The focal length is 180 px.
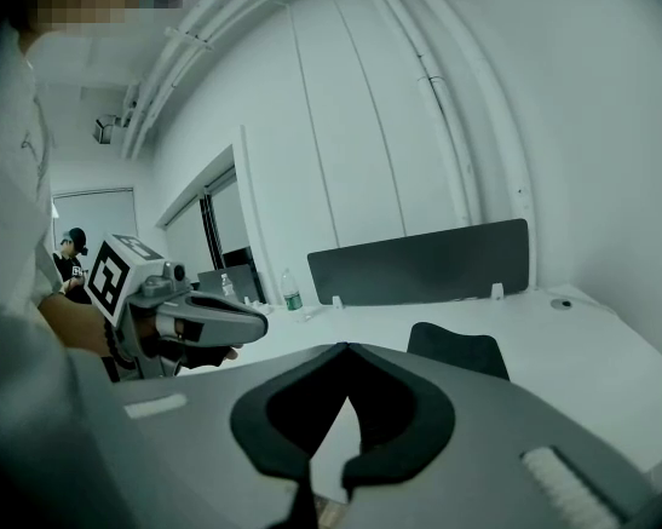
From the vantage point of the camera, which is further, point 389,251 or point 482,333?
point 389,251

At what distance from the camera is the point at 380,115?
1.905 feet

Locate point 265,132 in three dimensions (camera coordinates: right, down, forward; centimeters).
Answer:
(-37.2, -71.3, 84.6)

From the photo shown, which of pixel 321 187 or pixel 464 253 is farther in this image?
pixel 321 187

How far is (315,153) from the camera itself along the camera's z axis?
751mm

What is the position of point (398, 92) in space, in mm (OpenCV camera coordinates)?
(251, -677, 518)

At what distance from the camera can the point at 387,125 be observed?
58.1 cm

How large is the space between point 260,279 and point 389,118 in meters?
1.051

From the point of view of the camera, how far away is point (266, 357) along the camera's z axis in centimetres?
52.9

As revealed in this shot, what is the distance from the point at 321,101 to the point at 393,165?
0.473m

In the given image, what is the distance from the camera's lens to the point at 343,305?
2.467 feet

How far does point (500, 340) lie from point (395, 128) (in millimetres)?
772

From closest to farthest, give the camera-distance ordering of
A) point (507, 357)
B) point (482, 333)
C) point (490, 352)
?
1. point (507, 357)
2. point (490, 352)
3. point (482, 333)

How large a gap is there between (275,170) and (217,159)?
611 millimetres

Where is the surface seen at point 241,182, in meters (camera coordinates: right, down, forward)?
(-0.537, -0.478, 0.979)

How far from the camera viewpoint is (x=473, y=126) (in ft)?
1.421

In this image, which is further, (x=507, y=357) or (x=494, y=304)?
(x=494, y=304)

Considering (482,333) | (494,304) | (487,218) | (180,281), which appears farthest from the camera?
(487,218)

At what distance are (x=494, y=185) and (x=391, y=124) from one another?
45.1 centimetres

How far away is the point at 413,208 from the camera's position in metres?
0.633

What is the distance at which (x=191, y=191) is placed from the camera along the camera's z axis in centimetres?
146.6

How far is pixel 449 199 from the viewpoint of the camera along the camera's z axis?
0.560 m

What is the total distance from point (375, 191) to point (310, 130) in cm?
43.8
